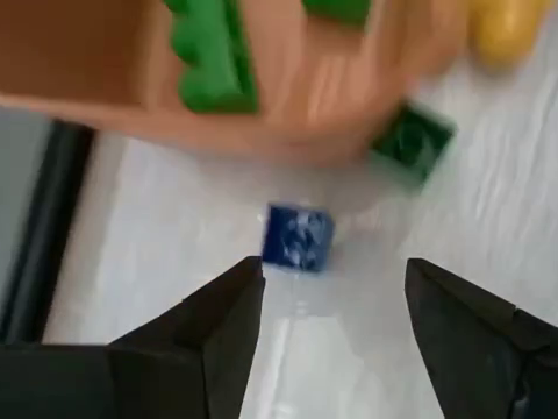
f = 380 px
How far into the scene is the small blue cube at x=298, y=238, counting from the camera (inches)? That's 7.7 inches.
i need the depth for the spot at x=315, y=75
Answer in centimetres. It's roughly 22.1 centimetres from the lens.
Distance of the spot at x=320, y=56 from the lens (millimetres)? 221 millimetres, roughly.
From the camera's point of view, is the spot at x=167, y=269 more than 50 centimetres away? No
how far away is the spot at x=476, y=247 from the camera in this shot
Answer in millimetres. That's 201 millimetres.
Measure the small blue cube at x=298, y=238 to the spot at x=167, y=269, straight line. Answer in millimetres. About 92 millimetres apart.
